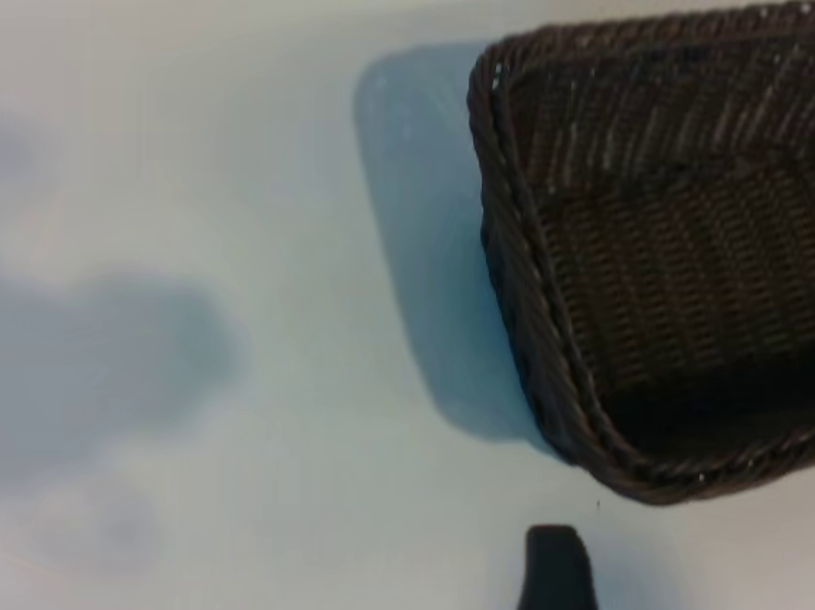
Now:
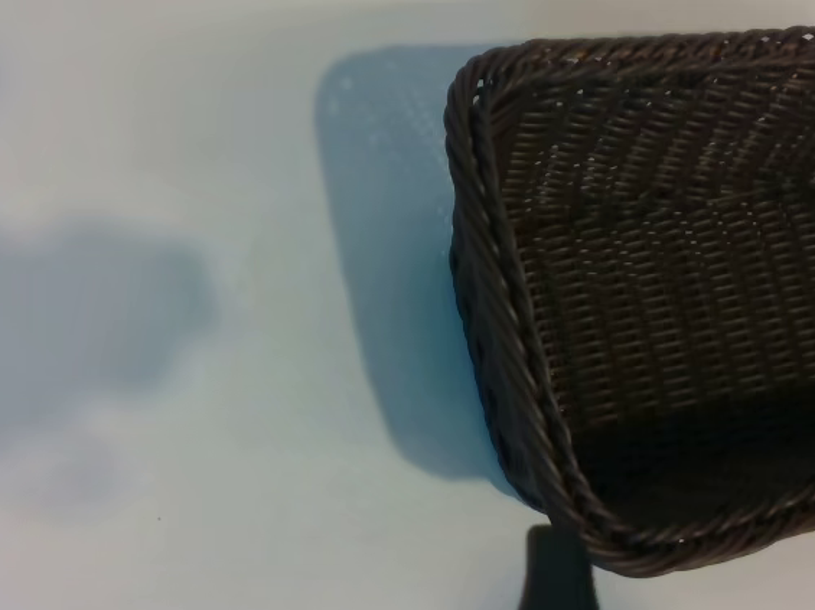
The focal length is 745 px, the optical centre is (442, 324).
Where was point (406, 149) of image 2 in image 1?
[435, 139]
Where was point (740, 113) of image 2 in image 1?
[747, 85]
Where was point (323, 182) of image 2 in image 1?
[361, 173]
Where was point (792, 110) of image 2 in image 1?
[798, 80]
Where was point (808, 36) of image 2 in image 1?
[805, 8]
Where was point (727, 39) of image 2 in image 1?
[727, 14]
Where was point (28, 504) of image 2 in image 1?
[112, 466]
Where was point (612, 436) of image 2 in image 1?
[640, 395]
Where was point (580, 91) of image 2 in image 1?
[592, 71]
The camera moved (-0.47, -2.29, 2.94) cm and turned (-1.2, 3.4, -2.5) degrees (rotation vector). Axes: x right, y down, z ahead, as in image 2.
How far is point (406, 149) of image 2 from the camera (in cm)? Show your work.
Same point in image 1: (435, 139)
Lens distortion: small
With the camera's turn undone = (435, 139) rotated by (1.2, -3.4, 2.5) degrees = (399, 121)
Disparity in y = 121 - 149 = -28 px
Pixels from centre = 121 - 324 = -203 px
Depth = (focal length * move down - pixels from centre * move ahead) / disparity = (745 * (-2.29) - (-203) * 2.94) / (-28) = (-1706.05 - (-596.82)) / (-28) = -1109.23 / (-28) = 39.6 cm
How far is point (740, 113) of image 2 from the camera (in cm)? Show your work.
Same point in image 1: (747, 85)
Lens distortion: small
With the camera's turn undone = (747, 85) rotated by (1.2, -3.4, 2.5) degrees = (709, 86)
Disparity in x = 709 - 740 = -31 px
Pixels from centre = 709 - 442 = 267 px
Depth = (focal length * move right - pixels from centre * move ahead) / disparity = (745 * (-0.47) - 267 * 2.94) / (-31) = (-350.15 - 784.98) / (-31) = -1135.13 / (-31) = 36.6 cm
